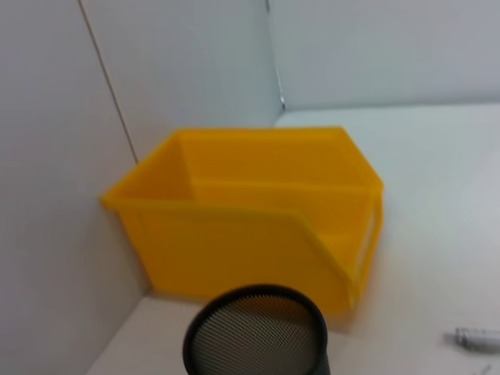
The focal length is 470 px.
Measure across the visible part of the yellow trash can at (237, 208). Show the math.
Actual size ≈ 24.6 cm
Edges: (111, 188), (380, 232)
Apparent size = √((380 − 111)² + (232 − 188)²) = 273 px
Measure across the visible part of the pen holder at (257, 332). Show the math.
Actual size ≈ 8.1 cm
Edges: (187, 329), (326, 329)
Apparent size = 326 − 187 = 139 px
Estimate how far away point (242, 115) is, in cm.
67.4
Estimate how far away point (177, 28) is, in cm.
51.4
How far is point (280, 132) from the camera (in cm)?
45.5
